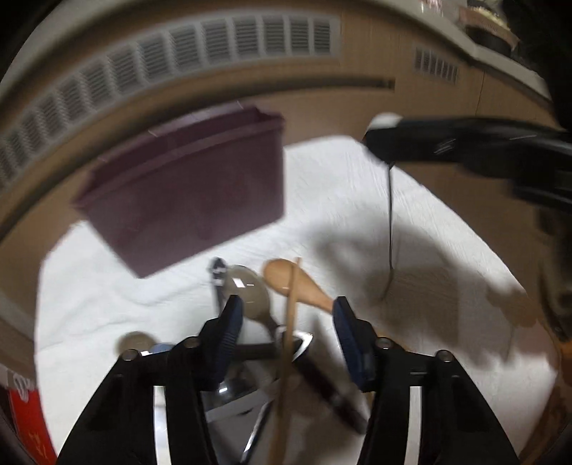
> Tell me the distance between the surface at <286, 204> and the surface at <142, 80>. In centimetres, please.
22.7
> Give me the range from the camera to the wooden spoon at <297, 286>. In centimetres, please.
16.7
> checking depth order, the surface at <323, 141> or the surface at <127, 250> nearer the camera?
surface at <127, 250>
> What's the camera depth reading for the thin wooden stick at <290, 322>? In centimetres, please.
14.7
